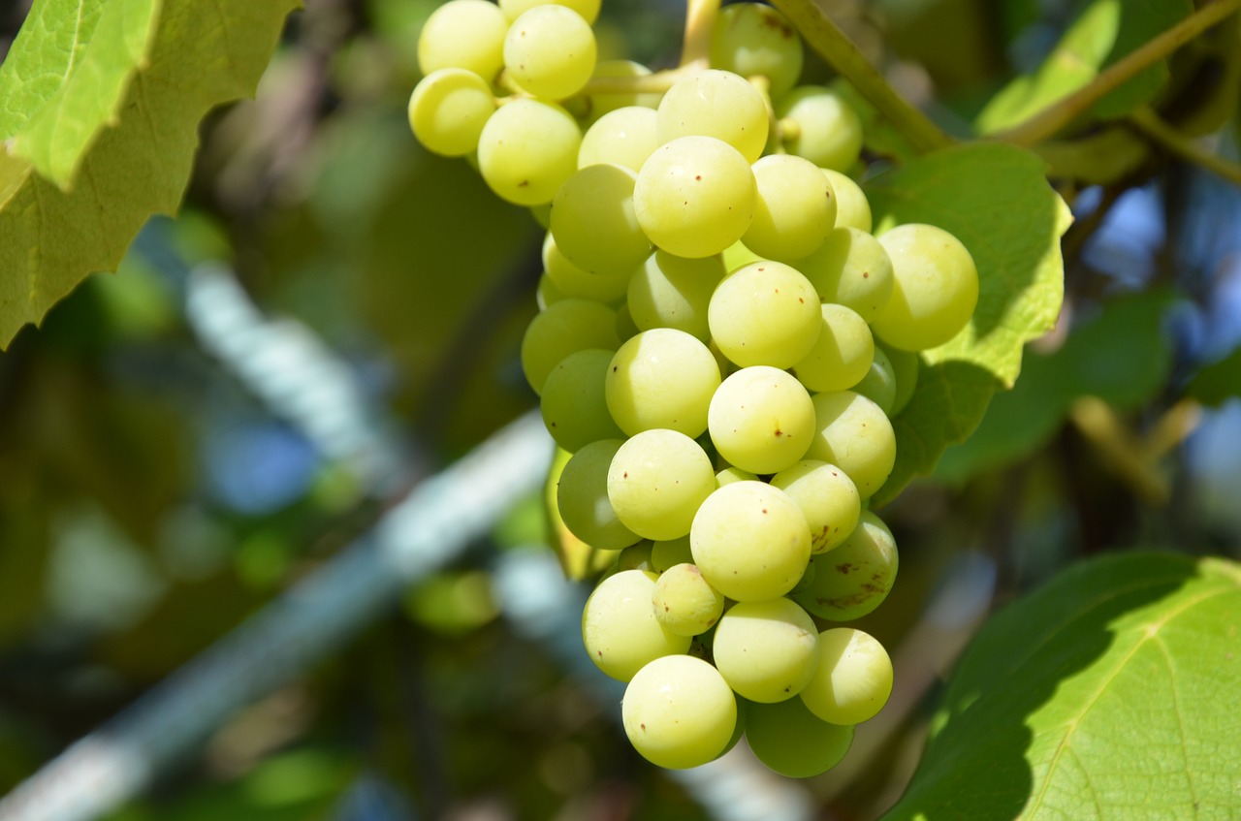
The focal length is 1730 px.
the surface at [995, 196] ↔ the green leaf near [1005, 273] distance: 1 cm
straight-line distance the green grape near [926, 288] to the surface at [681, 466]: 4 cm
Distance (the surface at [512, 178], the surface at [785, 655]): 8 cm
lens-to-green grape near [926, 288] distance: 23 cm
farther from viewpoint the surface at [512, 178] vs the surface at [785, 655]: The surface at [512, 178]
